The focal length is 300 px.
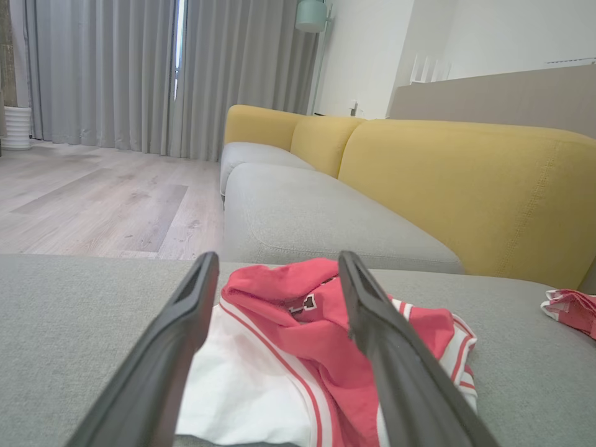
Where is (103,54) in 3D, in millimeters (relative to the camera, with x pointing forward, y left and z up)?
(2960, 1968, 1722)

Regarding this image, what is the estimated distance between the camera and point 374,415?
19.1cm

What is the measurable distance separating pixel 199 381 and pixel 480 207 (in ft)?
2.712

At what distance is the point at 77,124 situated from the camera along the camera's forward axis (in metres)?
3.085

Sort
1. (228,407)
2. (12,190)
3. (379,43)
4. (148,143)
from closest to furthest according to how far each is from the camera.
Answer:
(228,407), (12,190), (379,43), (148,143)

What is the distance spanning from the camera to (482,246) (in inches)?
31.38

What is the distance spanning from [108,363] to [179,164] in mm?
3056

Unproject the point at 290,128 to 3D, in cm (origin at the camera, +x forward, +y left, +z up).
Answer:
(276.4, 6.6, 84.4)

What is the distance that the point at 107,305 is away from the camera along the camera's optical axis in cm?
29.1

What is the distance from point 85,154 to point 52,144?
53.5cm

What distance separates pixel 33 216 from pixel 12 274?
130.5cm

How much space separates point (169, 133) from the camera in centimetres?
334.2

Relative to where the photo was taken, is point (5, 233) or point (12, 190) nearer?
point (5, 233)

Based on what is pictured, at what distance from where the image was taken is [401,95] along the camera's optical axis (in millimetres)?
1825

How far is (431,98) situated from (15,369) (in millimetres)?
1774

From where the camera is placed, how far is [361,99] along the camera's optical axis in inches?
88.88

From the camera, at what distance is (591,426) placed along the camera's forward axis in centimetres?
25.7

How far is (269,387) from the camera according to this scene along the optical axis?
0.748ft

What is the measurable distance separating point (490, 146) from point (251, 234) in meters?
0.668

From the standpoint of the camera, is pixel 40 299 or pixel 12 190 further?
pixel 12 190

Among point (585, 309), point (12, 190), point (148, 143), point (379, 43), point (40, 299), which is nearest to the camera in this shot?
point (40, 299)

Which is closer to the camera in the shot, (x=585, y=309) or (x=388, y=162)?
(x=585, y=309)

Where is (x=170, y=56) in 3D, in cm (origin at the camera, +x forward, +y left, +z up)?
(312.0, 132.6, 173.8)
